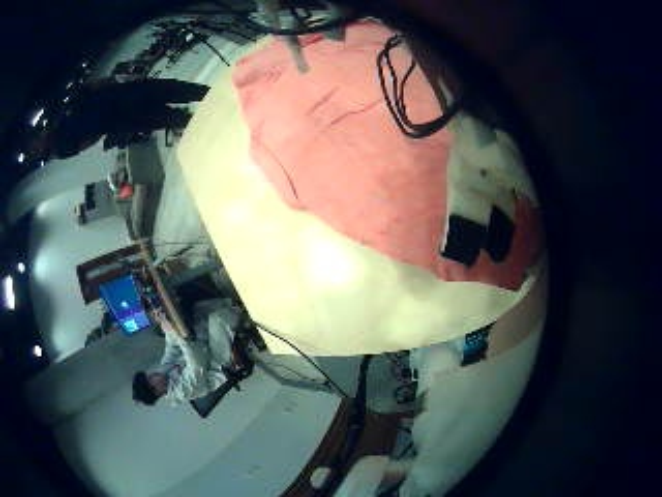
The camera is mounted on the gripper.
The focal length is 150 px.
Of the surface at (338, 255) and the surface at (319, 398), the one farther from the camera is the surface at (319, 398).
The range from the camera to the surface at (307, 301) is 0.304 metres.
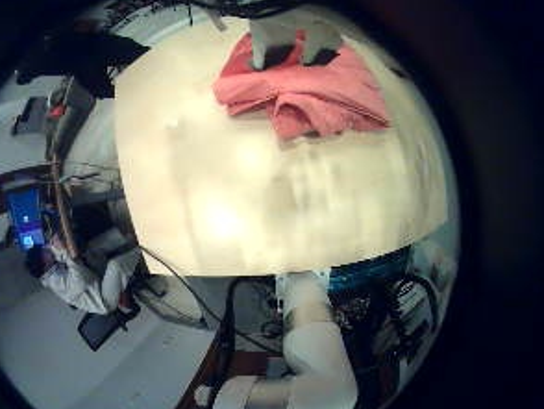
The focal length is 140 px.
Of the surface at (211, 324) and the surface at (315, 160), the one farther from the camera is the surface at (211, 324).
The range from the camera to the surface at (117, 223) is 0.921 metres.
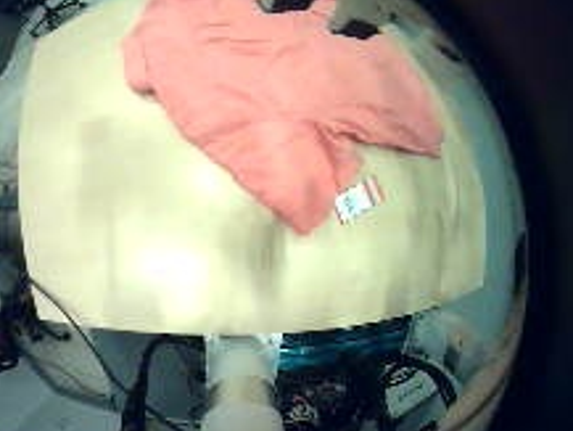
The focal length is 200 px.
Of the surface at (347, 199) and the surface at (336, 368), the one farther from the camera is the surface at (336, 368).
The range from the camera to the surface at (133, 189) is 0.225 metres.
